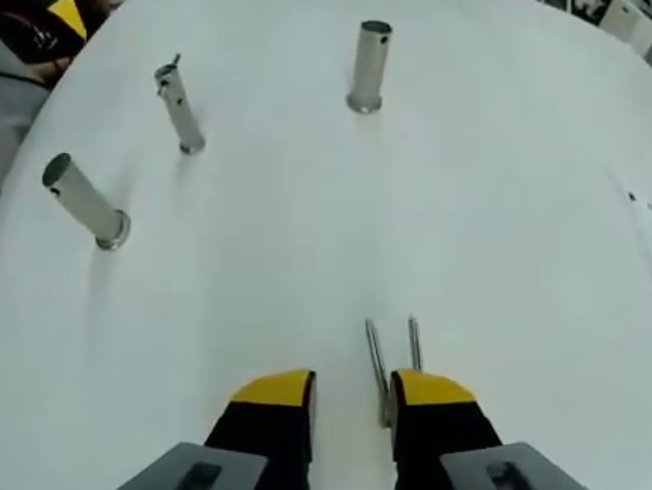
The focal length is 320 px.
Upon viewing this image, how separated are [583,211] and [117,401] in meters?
0.33

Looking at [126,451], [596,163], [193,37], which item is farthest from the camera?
[193,37]

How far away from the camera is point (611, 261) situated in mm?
168

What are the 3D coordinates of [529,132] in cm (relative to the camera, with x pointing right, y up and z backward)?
(16.9, 9.2, -21.6)

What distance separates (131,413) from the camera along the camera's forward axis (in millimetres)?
125

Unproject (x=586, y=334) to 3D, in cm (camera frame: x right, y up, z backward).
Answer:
(16.1, -5.9, -14.6)

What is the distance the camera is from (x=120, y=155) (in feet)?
0.63

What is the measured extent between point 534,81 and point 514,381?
0.973ft

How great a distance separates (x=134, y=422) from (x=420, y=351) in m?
0.15

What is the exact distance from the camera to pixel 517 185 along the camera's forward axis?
191mm

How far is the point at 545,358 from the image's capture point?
0.465 ft

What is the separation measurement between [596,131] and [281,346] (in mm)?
354

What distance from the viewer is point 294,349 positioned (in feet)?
0.48

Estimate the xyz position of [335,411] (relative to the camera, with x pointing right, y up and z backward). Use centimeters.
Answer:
(0.4, -7.7, -13.3)

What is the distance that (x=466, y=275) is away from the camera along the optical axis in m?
0.16

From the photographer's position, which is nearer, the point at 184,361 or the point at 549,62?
the point at 184,361

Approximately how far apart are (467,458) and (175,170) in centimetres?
20.8

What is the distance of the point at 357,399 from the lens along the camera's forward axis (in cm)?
13.6

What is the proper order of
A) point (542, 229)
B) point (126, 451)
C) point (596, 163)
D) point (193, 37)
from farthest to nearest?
1. point (193, 37)
2. point (596, 163)
3. point (542, 229)
4. point (126, 451)

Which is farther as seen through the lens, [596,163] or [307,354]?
[596,163]

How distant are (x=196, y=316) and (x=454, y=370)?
5.15 inches

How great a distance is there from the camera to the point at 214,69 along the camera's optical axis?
0.23 m

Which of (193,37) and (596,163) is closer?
(596,163)
